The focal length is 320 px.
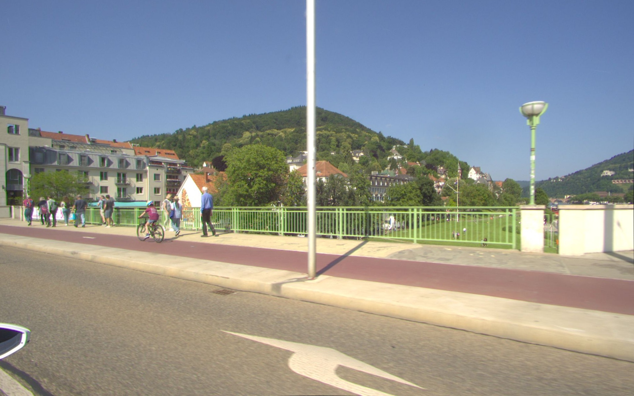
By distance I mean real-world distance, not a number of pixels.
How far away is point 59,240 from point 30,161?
183 ft

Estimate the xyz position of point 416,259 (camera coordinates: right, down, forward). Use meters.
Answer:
(2.26, 1.21, 7.36)

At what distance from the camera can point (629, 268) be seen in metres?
6.16

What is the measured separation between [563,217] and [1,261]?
1413 centimetres

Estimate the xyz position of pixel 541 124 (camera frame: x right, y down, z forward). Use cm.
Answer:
(531, -181, 769)

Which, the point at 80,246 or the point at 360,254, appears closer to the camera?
the point at 360,254

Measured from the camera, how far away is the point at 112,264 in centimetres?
827

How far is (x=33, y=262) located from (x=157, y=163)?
6569 cm

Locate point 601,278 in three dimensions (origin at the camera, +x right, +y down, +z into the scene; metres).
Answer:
(4.73, 1.19, 5.40)

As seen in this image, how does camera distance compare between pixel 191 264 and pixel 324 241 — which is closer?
pixel 191 264

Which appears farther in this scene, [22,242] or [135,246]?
[22,242]

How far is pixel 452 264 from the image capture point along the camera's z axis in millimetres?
6689

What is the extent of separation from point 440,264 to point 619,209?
475 centimetres

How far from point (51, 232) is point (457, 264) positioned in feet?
55.1

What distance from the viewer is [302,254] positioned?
8.15 meters

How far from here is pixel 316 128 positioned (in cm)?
570

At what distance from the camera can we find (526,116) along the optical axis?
7.92 metres

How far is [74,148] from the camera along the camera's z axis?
72287 millimetres

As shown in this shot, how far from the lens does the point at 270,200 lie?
47.5 metres

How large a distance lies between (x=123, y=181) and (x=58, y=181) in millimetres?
15926

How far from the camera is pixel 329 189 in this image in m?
59.3

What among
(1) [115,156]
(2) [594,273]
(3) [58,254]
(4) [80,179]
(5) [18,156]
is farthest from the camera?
(1) [115,156]

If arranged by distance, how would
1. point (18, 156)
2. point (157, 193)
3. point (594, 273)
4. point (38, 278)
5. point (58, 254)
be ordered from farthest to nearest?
point (157, 193) > point (18, 156) > point (58, 254) > point (38, 278) > point (594, 273)
